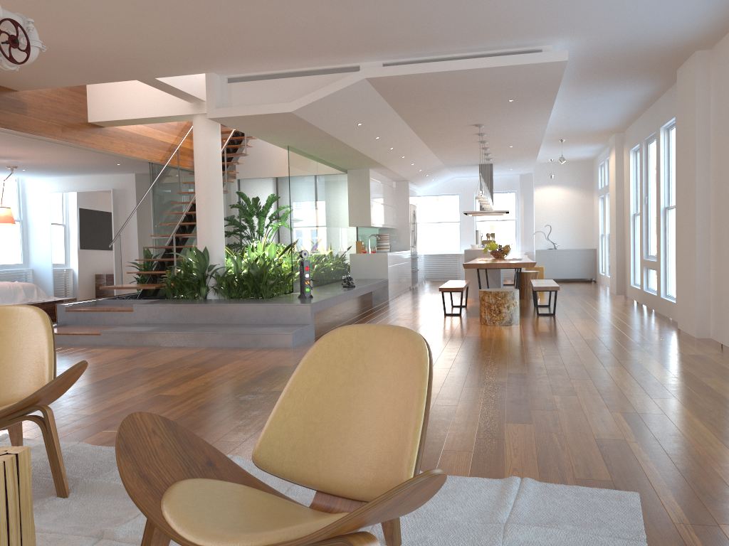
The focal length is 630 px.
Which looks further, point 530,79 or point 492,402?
point 530,79

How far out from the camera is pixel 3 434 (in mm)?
3333

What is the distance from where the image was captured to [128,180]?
37.2 feet

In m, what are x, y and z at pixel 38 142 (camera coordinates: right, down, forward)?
(-4.04, -1.62, 7.84)

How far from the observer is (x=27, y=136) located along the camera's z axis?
7.06 meters

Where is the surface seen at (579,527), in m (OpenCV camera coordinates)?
(0.72, 0.86, 2.12)

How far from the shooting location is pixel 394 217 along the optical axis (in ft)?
42.9

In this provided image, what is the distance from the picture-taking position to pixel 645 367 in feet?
15.6

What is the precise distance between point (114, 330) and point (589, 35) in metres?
5.34

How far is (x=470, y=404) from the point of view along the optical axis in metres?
3.82

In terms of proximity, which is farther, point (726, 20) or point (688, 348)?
point (688, 348)

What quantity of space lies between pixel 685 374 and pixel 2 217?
866 cm

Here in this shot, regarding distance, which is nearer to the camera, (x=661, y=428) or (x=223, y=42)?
(x=661, y=428)

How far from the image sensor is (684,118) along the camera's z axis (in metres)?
6.32

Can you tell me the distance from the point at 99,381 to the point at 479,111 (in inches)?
204

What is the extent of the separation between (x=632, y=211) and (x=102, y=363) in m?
8.05

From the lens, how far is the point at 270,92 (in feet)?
20.4

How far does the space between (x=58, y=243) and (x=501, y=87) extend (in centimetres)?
885

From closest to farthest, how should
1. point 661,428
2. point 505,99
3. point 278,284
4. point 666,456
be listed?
1. point 666,456
2. point 661,428
3. point 505,99
4. point 278,284

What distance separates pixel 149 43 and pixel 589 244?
1153 cm

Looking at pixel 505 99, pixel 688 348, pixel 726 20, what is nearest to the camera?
pixel 726 20

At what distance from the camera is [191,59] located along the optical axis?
18.8ft

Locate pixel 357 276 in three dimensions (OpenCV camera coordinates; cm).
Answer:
(-12, 6, 1097)
